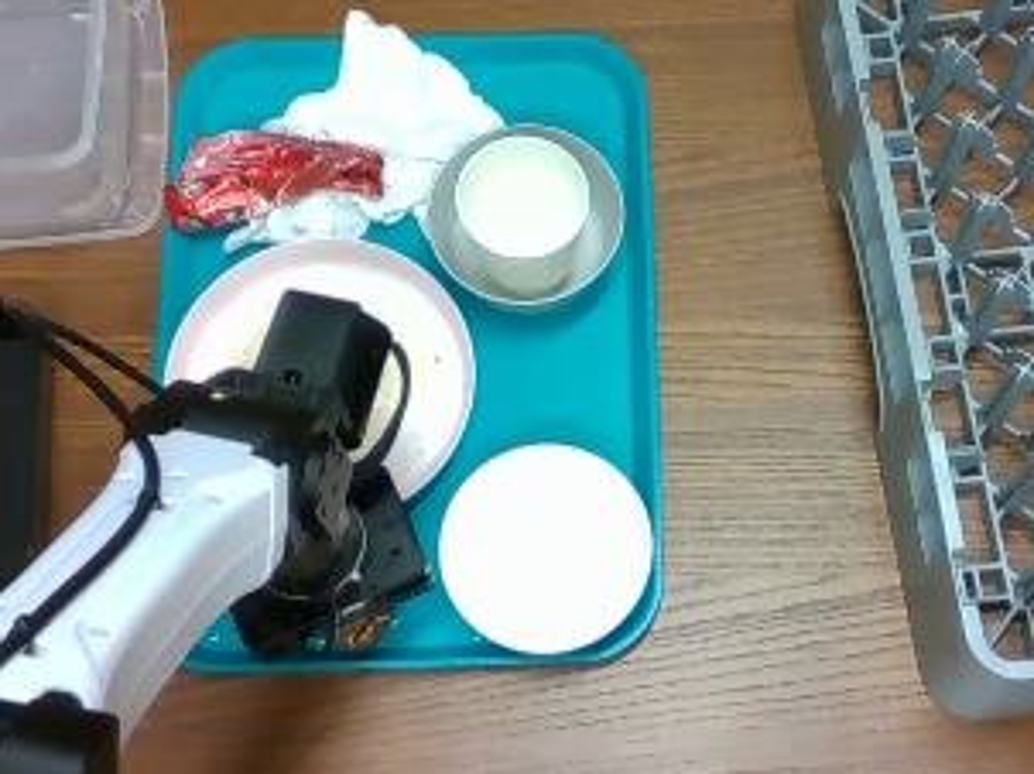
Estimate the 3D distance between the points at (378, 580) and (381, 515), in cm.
3.5
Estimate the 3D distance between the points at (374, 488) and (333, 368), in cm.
12.4
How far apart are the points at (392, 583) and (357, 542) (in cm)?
3.9
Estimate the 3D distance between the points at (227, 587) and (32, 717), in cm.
14.8
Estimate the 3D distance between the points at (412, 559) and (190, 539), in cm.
26.0
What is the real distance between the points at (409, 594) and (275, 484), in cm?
22.7
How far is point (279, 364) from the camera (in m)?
0.712
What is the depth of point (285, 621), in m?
0.793
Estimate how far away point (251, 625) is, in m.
0.793
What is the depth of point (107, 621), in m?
0.496
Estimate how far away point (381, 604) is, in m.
0.810
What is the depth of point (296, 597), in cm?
77.0
